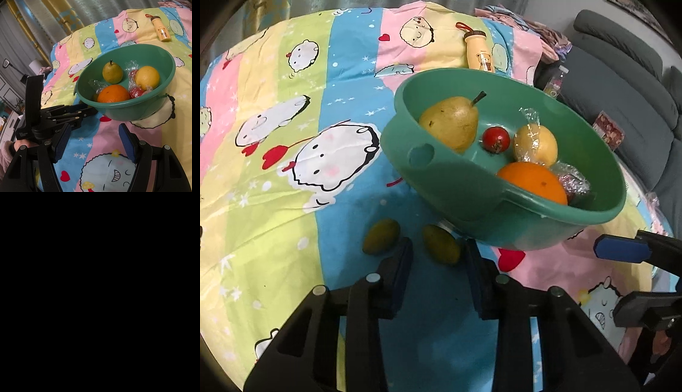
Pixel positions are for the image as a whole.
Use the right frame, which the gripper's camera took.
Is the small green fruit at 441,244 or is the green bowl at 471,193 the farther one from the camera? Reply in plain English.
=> Of the small green fruit at 441,244 and the green bowl at 471,193, the one farther from the camera is the small green fruit.
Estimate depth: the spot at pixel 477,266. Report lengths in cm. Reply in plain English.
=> Measured from the camera, the spot at pixel 477,266 is 8.8cm away.
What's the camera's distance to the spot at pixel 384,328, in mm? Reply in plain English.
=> Looking through the camera, the spot at pixel 384,328 is about 86mm away.
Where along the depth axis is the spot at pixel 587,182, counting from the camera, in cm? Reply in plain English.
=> From the viewpoint of this photo, the spot at pixel 587,182 is 13.8cm away.
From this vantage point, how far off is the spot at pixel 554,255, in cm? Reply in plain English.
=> The spot at pixel 554,255 lies at roughly 13.1cm from the camera.
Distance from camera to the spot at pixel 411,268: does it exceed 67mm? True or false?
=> true
